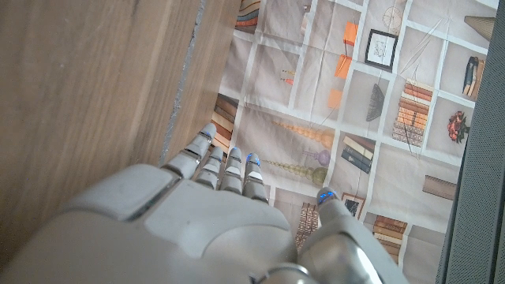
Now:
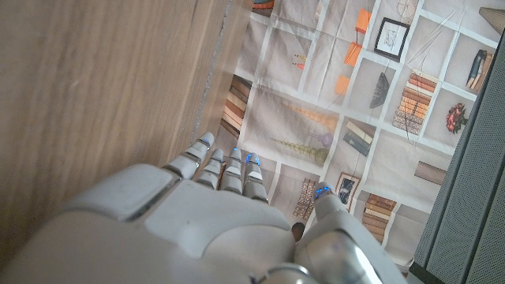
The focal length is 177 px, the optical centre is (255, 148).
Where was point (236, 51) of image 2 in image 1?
[219, 69]
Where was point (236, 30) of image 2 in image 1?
[215, 45]
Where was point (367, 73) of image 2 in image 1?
[360, 85]
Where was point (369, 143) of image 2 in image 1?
[370, 158]
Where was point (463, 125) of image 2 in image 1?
[466, 133]
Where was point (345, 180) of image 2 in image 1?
[348, 201]
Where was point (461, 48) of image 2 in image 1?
[452, 56]
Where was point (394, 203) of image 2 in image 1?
[405, 224]
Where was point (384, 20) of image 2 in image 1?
[372, 31]
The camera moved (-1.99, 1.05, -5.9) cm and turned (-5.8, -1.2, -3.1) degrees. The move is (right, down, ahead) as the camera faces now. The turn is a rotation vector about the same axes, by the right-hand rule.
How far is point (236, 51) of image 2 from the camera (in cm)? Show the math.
Same point in image 1: (219, 69)
Lens distortion: small, but non-square pixels can throw off triangulation
Depth by eye ≈ 49.7 cm
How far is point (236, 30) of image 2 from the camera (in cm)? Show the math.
Same point in image 1: (215, 45)
Lens distortion: small, but non-square pixels can throw off triangulation
Depth by eye ≈ 42.2 cm
